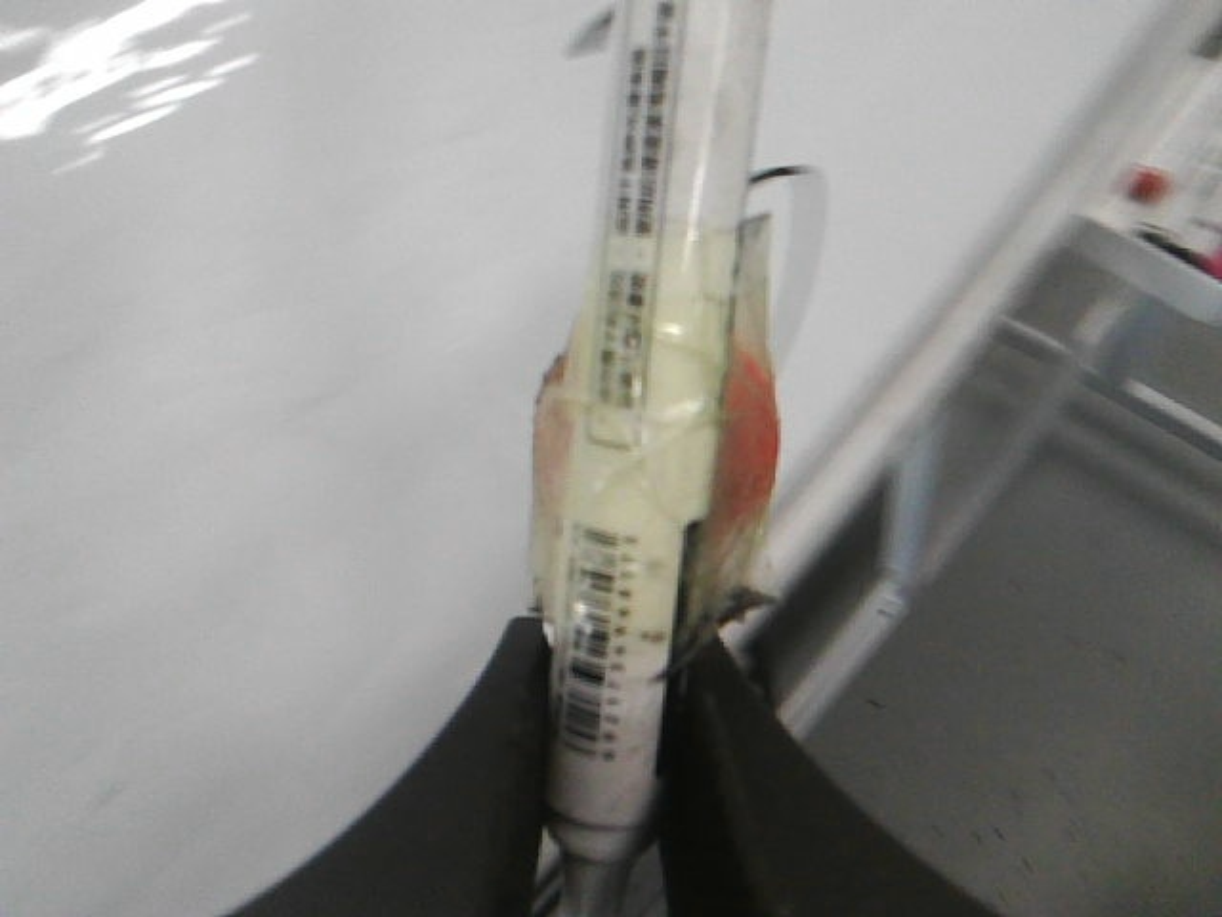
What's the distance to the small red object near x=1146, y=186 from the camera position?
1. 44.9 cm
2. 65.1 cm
1.
